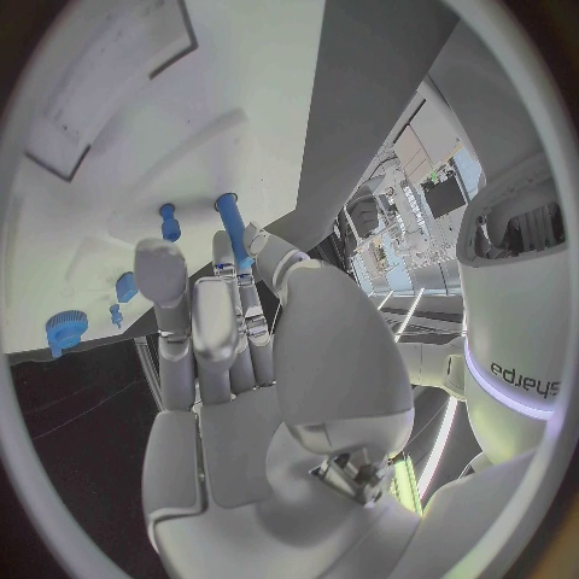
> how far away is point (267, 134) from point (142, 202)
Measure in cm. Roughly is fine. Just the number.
9
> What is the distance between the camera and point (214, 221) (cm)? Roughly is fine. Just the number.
14
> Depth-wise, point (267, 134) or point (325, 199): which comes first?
point (267, 134)
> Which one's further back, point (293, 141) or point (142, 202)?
point (293, 141)
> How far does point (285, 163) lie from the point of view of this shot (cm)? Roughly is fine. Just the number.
13
